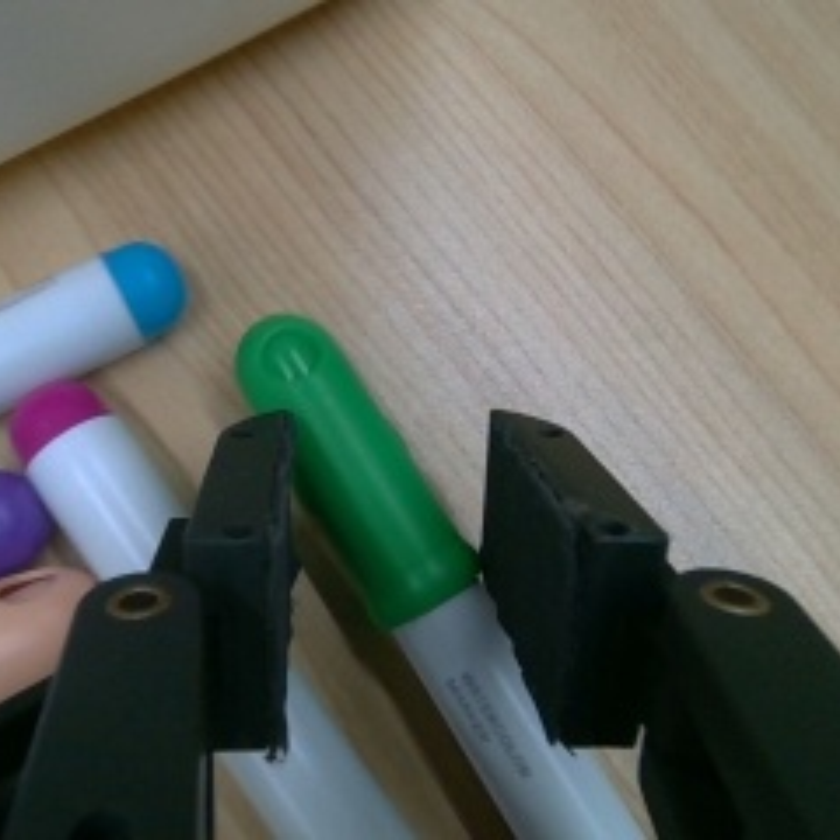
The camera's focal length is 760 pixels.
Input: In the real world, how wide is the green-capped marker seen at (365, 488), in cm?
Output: 1.3
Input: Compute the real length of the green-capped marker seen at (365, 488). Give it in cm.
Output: 4.0
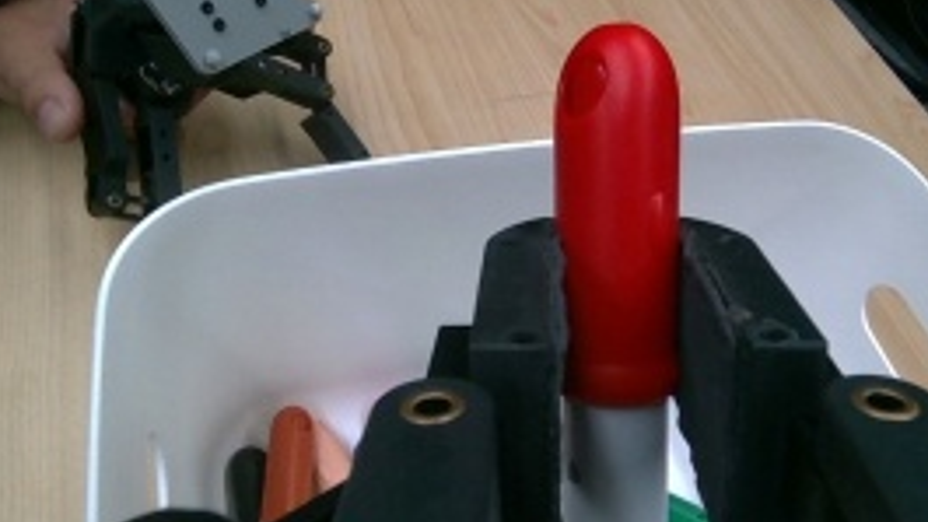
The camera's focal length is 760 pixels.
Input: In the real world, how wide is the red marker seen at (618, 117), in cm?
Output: 1.5
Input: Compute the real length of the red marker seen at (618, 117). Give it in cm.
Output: 4.7
